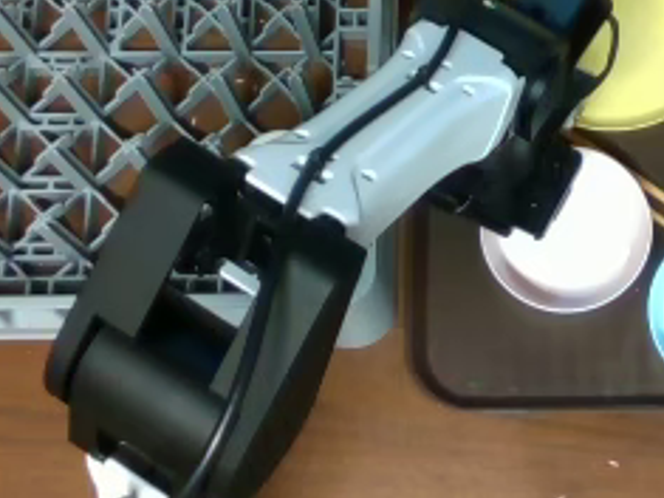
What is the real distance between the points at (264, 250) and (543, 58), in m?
0.202
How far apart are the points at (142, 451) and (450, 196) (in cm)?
35.7
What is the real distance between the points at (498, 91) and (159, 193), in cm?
19.2
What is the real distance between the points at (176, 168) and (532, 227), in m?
0.355
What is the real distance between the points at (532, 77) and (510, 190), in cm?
16.2
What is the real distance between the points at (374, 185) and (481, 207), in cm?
29.1
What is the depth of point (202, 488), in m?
0.509
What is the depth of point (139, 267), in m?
0.499
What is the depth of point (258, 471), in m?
0.524
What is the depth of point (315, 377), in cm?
52.7
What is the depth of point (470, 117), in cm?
61.4
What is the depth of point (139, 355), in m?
0.506
